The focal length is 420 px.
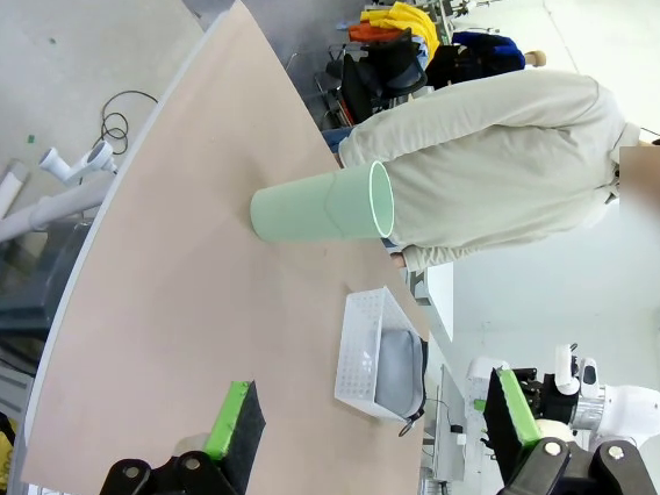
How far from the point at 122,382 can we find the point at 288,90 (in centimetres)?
48.9

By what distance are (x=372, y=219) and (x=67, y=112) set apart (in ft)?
4.18

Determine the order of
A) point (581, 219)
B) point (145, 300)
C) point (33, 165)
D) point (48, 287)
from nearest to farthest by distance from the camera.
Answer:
point (145, 300), point (48, 287), point (581, 219), point (33, 165)

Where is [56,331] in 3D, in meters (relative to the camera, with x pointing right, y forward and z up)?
(-0.204, 0.262, -0.059)

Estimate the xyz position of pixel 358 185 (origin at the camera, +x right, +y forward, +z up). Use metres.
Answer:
(0.030, 0.439, 0.066)

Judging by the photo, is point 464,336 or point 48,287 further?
point 464,336

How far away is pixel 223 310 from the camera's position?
443 millimetres

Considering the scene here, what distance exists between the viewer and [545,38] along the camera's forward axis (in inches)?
162.61

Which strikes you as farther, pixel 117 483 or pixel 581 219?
pixel 581 219

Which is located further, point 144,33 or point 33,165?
point 144,33

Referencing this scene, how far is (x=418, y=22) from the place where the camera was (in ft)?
8.79

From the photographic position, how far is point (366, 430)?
774 millimetres

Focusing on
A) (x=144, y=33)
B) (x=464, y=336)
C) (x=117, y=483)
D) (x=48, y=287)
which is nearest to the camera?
(x=117, y=483)

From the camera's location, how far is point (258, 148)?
536 millimetres

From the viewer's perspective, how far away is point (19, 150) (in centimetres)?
102.1

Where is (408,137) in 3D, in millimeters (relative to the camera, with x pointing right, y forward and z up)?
(154, 804, 219)

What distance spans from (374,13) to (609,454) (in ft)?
10.86

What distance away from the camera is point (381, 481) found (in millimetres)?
828

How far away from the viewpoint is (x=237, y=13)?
502 millimetres

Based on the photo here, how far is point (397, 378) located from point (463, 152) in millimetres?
481

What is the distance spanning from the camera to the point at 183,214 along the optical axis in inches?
15.81

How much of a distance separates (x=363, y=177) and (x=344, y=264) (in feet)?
1.09

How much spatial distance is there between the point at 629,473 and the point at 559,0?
595.8 centimetres
